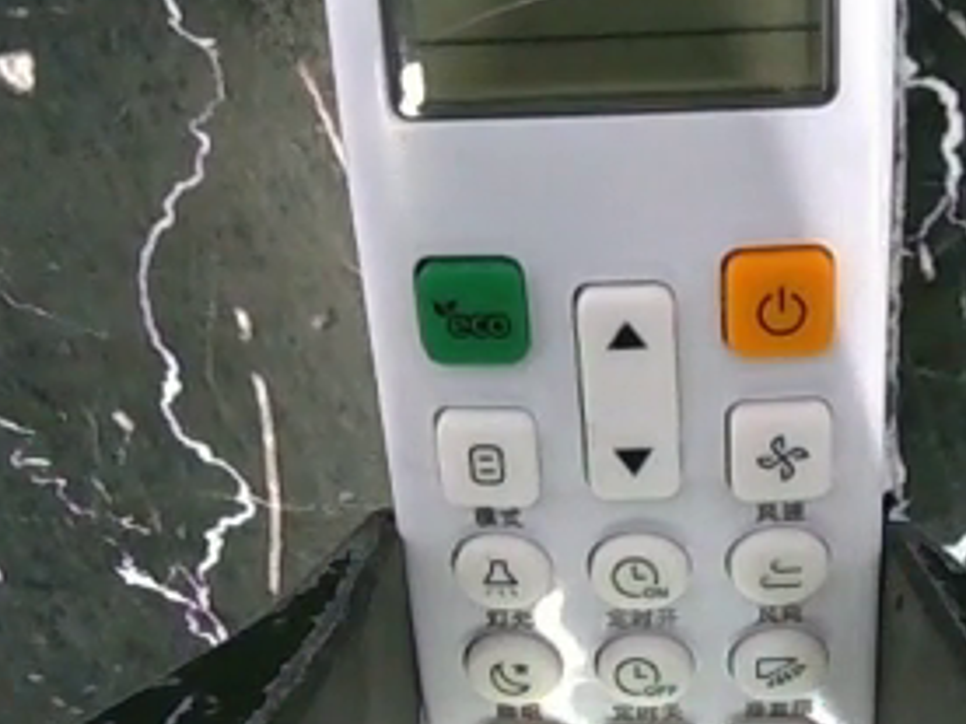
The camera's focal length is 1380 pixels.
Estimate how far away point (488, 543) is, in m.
0.126
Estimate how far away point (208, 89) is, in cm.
13.7
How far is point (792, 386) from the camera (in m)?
0.118
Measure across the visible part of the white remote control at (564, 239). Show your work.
True size ≈ 4.4 cm
Opposite edges: (358, 239), (890, 239)
Size in the image = 890 − 358 = 532 px
